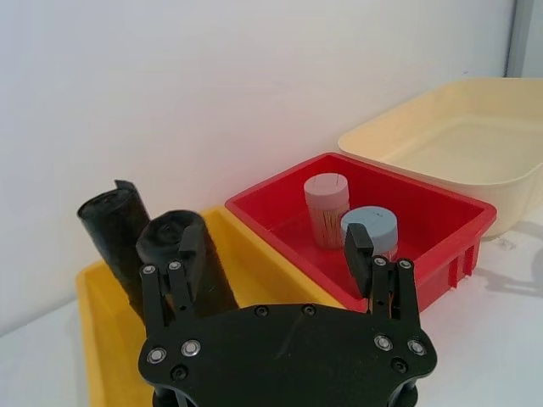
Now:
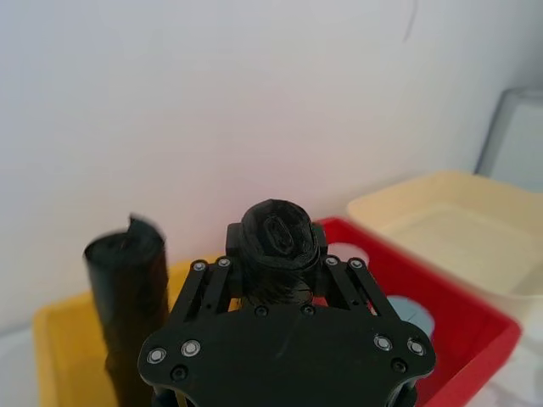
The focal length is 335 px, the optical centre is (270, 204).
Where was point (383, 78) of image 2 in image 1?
[329, 25]
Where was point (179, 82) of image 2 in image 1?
[124, 91]
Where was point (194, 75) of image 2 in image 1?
[135, 81]
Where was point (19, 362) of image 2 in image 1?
[63, 345]
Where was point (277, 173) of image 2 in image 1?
[245, 145]
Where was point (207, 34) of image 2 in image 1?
[134, 41]
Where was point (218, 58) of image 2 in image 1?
[152, 59]
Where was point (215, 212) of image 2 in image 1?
[196, 194]
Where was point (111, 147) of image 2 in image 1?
[83, 161]
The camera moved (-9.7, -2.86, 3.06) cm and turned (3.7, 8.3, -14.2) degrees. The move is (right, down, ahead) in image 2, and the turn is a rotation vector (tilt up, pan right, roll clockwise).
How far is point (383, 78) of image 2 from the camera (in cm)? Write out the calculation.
Same point in image 1: (329, 25)
Lens distortion: small
Without the rotation = (329, 25) rotated by (-3.7, -8.3, 14.2) degrees = (316, 68)
Parallax in x = 316 - 383 = -67 px
Pixels from centre = 316 - 270 = 46 px
Depth = (focal length * move right - pixels from centre * move ahead) / parallax = (335 * (-9.7) - 46 * 3.06) / (-67) = (-3249.5 - 140.76) / (-67) = -3390.26 / (-67) = 50.6 cm
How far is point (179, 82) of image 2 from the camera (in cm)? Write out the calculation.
Same point in image 1: (124, 91)
Lens distortion: small
Without the rotation = (124, 91) rotated by (-3.7, -8.3, 14.2) degrees = (99, 68)
Parallax in x = 99 - 179 = -80 px
Pixels from centre = 99 - 270 = -171 px
Depth = (focal length * move right - pixels from centre * move ahead) / parallax = (335 * (-9.7) - (-171) * 3.06) / (-80) = (-3249.5 - (-523.26)) / (-80) = -2726.24 / (-80) = 34.1 cm
